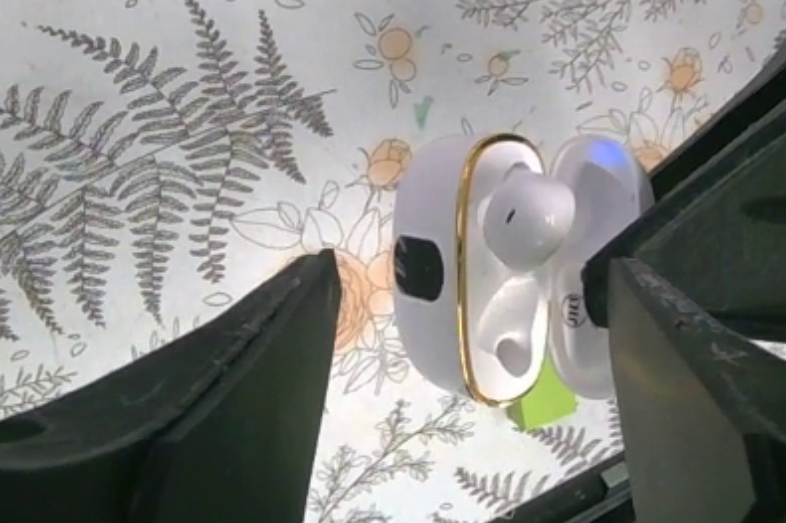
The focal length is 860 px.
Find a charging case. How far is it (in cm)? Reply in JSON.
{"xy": [486, 317], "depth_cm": 16.5}
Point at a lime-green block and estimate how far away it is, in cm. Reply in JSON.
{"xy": [544, 414], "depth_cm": 34.4}
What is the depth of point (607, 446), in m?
0.374
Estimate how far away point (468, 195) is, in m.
0.161
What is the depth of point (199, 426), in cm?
7.5
